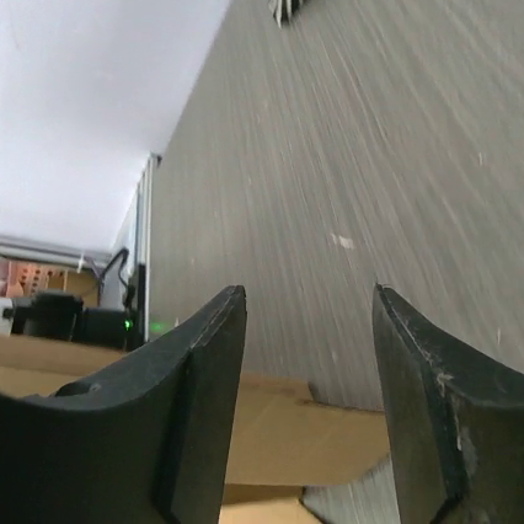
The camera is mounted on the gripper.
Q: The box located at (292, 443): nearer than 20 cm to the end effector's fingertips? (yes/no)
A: Yes
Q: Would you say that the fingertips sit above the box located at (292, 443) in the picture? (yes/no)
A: Yes
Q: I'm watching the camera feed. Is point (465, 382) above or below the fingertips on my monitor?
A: Below
